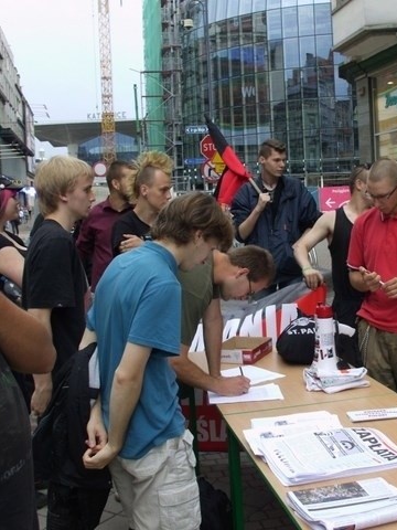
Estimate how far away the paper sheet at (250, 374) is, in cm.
376.4
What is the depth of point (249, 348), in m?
4.156
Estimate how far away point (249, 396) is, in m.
3.307
